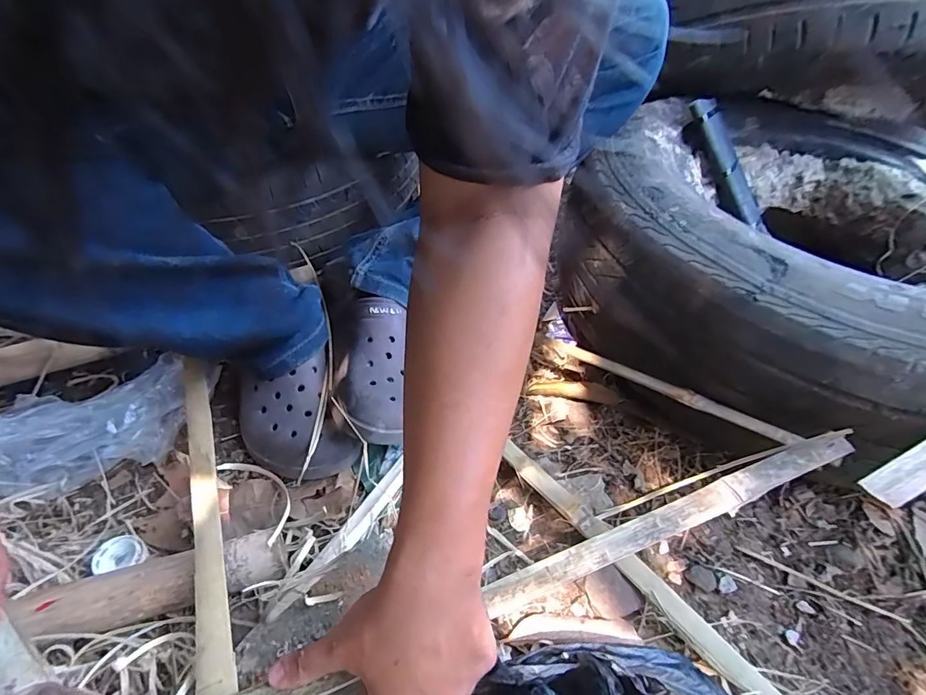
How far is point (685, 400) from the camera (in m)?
0.433
